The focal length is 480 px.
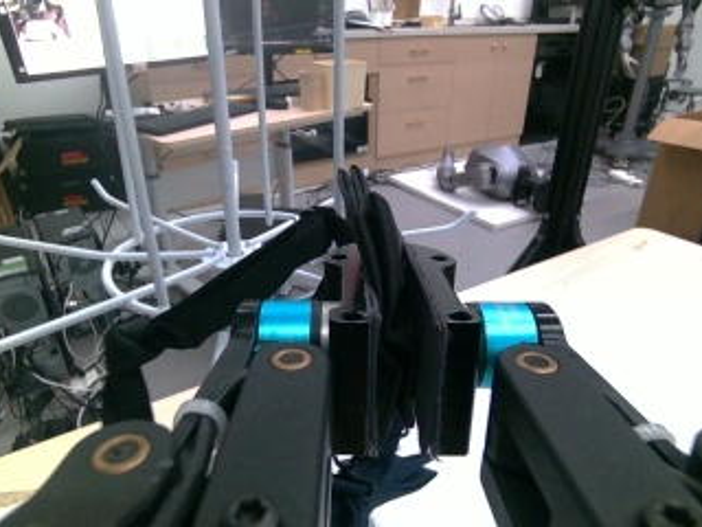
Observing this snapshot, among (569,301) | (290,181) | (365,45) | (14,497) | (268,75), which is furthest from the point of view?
(365,45)

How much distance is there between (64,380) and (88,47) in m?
0.955

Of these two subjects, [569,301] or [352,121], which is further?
[352,121]

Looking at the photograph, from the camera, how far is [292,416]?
6.0 centimetres

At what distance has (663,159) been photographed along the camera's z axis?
6.782 feet

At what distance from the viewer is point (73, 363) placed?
1.383 metres

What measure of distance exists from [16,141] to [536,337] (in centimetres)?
265.7

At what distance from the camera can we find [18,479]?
353 mm

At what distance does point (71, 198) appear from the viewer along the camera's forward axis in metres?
2.386

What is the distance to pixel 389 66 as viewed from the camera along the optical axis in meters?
2.799

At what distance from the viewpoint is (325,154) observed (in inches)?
111.90

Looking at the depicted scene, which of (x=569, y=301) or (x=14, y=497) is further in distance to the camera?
(x=569, y=301)

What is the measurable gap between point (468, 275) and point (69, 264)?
4.608 feet

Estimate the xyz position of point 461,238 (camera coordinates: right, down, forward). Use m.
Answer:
(0.504, -0.116, 2.185)

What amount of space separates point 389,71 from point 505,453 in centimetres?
297.7

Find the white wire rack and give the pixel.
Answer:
(224,141)

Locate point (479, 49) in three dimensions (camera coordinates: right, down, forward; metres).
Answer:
(0.825, -1.379, 3.071)

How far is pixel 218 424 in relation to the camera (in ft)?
0.207

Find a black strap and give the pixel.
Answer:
(205, 301)
